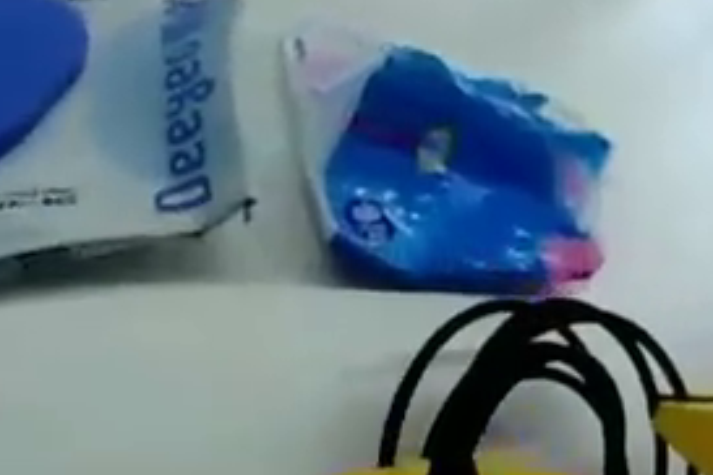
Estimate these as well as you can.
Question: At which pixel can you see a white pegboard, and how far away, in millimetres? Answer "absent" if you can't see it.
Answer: absent

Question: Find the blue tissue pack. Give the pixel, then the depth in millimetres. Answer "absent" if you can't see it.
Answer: (450, 170), 209 mm

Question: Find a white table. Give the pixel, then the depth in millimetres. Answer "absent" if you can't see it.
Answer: (14, 421), 96 mm

